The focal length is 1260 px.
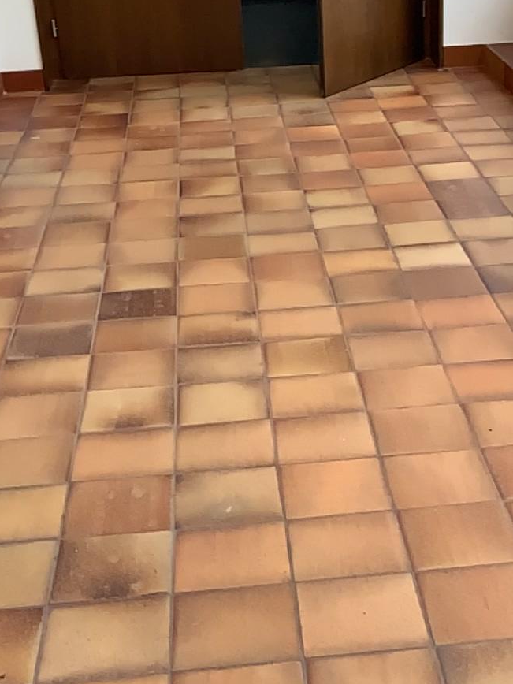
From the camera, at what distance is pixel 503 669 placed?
226 cm

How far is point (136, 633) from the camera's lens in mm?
2441

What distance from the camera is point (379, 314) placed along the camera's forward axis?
12.6 ft

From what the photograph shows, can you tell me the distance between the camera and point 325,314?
386 centimetres

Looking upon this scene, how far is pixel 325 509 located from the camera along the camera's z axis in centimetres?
282

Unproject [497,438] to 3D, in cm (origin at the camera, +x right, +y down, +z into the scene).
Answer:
(59, 24, 307)

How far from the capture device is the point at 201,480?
297cm

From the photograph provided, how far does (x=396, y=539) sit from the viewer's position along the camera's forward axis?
269 centimetres

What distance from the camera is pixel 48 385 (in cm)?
351

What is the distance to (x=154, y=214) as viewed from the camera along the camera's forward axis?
4820mm
